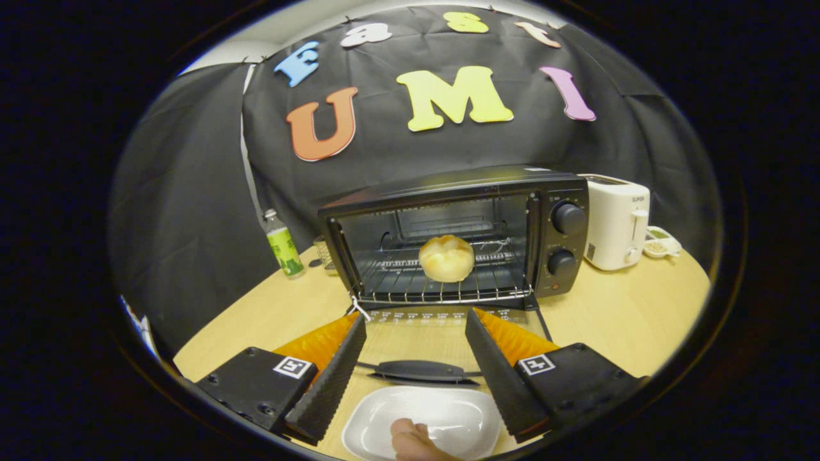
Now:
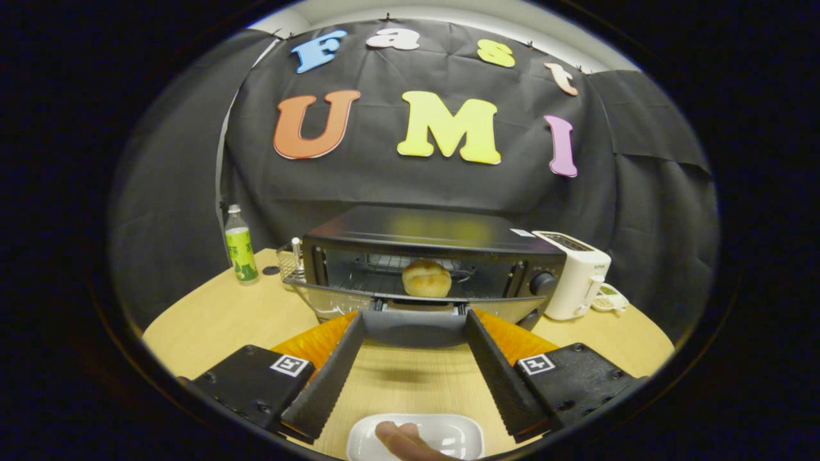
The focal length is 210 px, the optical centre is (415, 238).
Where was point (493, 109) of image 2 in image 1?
[488, 71]
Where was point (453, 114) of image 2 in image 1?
[451, 84]
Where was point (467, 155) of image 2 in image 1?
[479, 117]
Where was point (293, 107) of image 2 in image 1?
[300, 116]
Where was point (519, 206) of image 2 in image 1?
[548, 156]
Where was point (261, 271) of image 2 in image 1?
[307, 265]
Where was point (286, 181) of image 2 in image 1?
[316, 181]
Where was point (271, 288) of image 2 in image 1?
[316, 277]
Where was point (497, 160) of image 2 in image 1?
[510, 116]
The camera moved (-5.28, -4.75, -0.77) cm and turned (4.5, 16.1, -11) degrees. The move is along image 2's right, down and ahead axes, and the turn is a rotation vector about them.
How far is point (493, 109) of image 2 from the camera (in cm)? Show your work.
In image 1: (488, 71)
Lens distortion: too large to triangulate
Depth ≈ 58.2 cm
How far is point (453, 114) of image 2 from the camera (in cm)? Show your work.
In image 1: (451, 84)
Lens distortion: too large to triangulate
Depth ≈ 57.7 cm
